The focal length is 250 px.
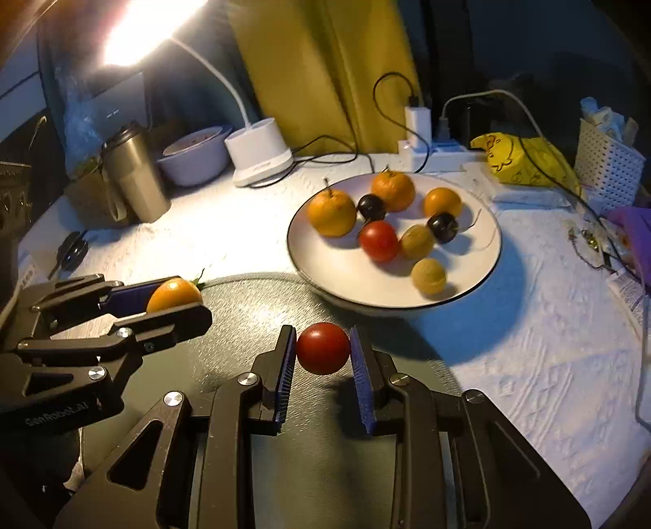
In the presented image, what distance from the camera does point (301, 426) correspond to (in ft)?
0.400

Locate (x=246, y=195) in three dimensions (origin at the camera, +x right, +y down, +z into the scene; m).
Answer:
(-0.110, -0.102, 0.343)

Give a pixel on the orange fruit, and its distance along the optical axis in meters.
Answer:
(175,294), 0.117 meters

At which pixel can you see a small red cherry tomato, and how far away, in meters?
[323, 347], 0.114 meters

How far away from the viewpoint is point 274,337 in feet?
0.556

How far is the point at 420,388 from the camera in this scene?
0.071m

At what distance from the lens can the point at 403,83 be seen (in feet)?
0.881

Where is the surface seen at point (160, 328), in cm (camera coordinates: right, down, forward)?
(-7.7, 3.0, 9.8)

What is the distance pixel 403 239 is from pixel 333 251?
0.203 feet

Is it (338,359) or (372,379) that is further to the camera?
(338,359)

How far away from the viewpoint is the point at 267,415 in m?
0.066

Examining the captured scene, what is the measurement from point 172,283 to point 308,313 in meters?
0.097

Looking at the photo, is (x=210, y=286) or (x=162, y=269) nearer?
(x=210, y=286)

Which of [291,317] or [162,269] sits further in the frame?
[162,269]

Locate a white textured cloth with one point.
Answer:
[529, 366]

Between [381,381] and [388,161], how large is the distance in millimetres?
345

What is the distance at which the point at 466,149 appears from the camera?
286mm

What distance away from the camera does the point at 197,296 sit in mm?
124

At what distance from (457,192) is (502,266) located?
8.6 cm

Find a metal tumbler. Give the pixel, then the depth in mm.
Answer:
(134, 174), 285 mm

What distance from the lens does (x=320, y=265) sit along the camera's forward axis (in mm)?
204
